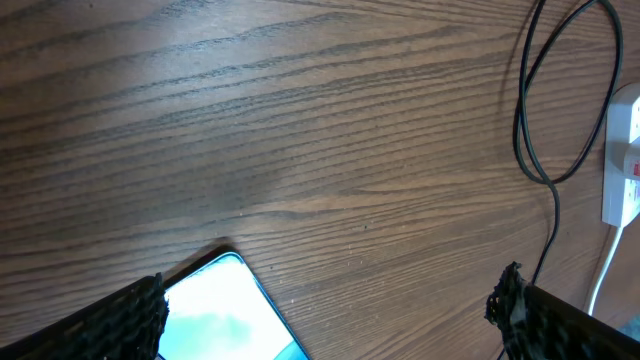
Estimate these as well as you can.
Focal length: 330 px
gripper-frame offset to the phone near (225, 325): 6.4 cm to the left, 11.2 cm down and 8.2 cm forward
